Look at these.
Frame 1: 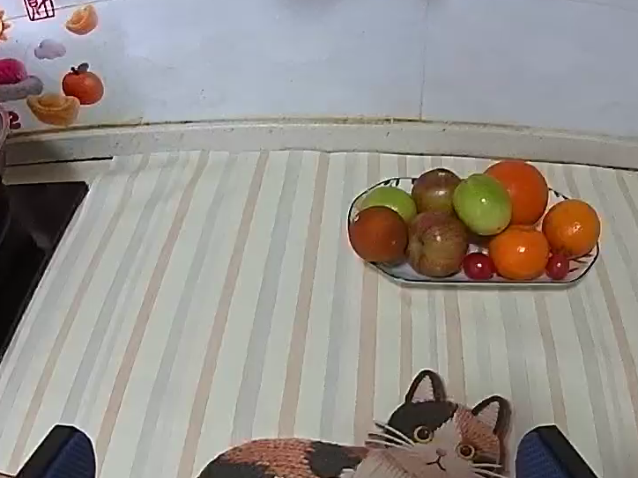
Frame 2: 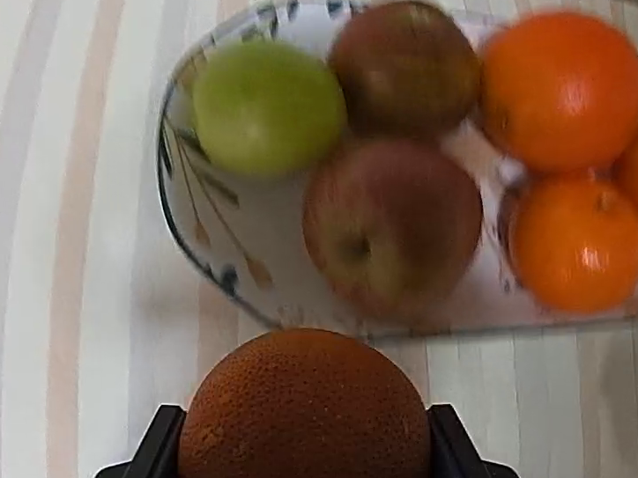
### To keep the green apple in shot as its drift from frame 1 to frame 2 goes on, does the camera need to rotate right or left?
left

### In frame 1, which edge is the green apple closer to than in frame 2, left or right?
right

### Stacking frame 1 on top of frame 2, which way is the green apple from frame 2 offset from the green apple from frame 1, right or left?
left

